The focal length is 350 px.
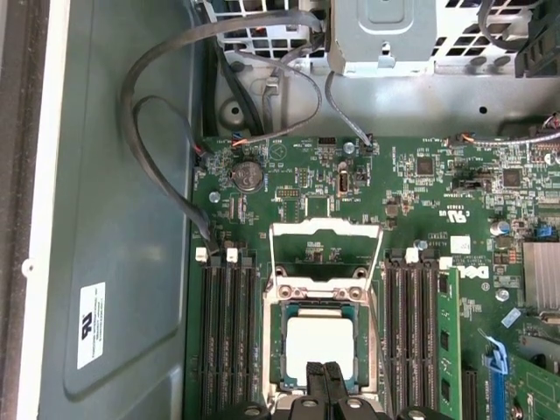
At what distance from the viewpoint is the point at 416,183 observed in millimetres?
240

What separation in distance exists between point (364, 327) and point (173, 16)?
23.5 centimetres

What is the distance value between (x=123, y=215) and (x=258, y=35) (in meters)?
0.15

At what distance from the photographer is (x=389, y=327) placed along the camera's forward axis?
228 mm

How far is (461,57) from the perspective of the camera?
25.2cm

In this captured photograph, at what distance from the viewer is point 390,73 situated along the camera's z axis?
17.3cm

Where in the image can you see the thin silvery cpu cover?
[325, 229]

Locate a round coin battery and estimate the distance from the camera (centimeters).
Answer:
(247, 175), 24.1 centimeters

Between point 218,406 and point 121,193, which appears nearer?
point 121,193

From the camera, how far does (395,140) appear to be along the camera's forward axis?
244 mm

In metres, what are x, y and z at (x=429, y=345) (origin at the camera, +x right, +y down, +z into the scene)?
(0.097, 0.086, 0.225)

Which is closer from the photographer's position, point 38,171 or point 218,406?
point 38,171

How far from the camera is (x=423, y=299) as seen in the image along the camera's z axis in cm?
22.6

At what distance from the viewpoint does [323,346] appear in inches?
8.76

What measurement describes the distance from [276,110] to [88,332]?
0.20 m

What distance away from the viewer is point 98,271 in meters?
0.14

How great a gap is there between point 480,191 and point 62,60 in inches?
9.60

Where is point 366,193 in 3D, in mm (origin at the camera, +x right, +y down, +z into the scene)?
(59, -14, 241)

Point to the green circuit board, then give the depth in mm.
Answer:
[289,175], 246 mm

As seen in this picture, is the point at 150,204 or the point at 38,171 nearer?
the point at 38,171
